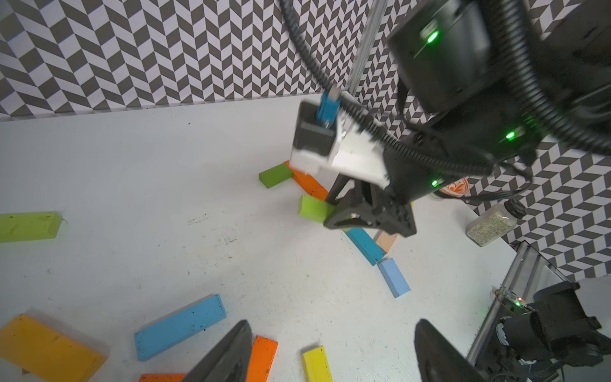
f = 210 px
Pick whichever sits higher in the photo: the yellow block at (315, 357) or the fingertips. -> The fingertips are higher in the photo.
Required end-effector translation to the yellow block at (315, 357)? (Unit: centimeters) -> The fingertips will meet the yellow block at (315, 357) after a gripper-frame move of 1.2 cm left, 19.5 cm down and 9.6 cm forward.
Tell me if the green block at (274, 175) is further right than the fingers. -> nope
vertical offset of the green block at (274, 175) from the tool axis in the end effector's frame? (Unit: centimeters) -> The TCP, moving up or down in the tool frame to center on the green block at (274, 175), needs to go 5.8 cm down.
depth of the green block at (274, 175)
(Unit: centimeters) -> The photo places the green block at (274, 175) at a depth of 42.5 cm.
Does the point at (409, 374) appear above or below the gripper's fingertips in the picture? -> In the picture, the point at (409, 374) is below the gripper's fingertips.
